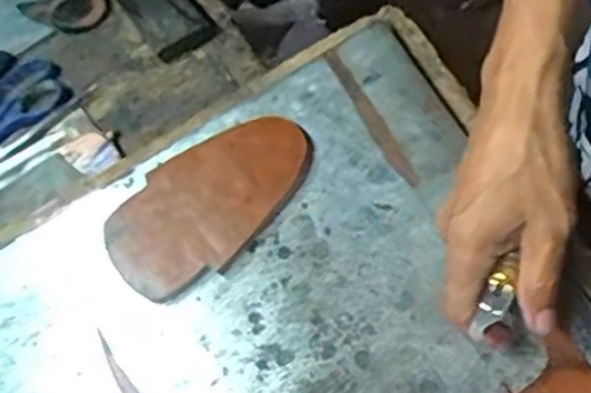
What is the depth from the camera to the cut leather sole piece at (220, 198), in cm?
53.8
